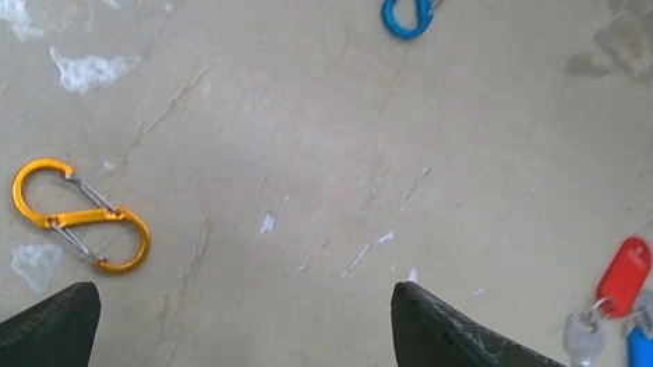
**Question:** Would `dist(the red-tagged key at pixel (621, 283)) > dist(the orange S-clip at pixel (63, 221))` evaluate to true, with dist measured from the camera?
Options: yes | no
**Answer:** yes

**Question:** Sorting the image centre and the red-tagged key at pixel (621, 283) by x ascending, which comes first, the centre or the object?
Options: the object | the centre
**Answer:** the centre

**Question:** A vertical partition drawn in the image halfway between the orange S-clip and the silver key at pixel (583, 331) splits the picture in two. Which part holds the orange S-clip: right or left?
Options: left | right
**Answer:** left

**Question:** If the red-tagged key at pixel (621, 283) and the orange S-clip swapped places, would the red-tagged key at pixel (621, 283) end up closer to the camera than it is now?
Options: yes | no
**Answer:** yes

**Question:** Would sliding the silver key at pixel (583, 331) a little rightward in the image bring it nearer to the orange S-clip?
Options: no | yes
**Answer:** no

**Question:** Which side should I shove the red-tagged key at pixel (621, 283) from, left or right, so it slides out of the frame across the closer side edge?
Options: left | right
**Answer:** left

